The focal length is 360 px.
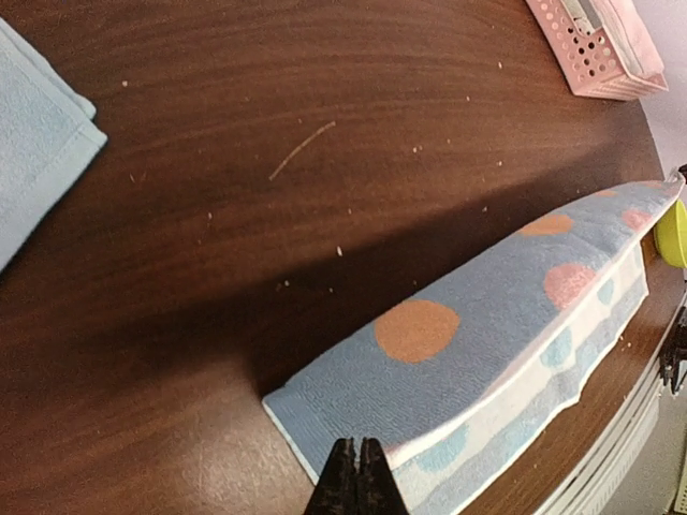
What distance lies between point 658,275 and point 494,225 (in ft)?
1.421

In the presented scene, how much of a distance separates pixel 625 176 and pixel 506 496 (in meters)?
0.441

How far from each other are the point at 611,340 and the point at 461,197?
0.250 m

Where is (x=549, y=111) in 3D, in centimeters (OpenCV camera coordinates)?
(20.6, -16.5, 31.6)

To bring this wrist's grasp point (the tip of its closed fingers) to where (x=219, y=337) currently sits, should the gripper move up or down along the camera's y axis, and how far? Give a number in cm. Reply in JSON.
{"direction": "up", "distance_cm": 2.0}

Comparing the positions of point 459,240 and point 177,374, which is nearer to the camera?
point 177,374

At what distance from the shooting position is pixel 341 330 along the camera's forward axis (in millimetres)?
193

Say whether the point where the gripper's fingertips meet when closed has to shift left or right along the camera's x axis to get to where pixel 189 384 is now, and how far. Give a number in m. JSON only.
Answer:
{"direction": "left", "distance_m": 0.079}

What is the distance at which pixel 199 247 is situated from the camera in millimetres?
164

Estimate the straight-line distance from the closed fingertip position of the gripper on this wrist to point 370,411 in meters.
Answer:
0.057

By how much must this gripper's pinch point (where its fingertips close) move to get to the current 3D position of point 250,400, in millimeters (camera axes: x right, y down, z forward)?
(-52, 13, 74)

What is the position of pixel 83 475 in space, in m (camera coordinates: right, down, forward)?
(-0.133, 0.102, 0.124)

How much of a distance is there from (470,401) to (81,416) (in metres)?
0.180

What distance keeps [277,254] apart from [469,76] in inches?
8.71

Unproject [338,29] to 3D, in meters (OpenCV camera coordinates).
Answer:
(-0.009, -0.164, 0.211)

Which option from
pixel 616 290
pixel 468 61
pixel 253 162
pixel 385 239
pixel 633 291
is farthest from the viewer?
pixel 633 291

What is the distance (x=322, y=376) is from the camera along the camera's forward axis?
0.167 metres

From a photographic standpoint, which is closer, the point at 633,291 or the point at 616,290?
the point at 616,290

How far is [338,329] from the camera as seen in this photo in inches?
7.55

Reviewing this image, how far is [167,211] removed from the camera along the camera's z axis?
15.8 cm

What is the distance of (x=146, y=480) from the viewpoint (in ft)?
0.455

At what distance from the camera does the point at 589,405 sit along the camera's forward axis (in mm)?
307

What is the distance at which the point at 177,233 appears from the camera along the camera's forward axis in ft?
0.524

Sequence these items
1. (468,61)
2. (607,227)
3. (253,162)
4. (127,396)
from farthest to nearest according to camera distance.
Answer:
(468,61)
(607,227)
(253,162)
(127,396)

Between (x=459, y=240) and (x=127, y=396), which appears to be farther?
(x=459, y=240)

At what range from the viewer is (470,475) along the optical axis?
22.0 cm

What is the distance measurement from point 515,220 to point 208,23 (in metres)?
0.260
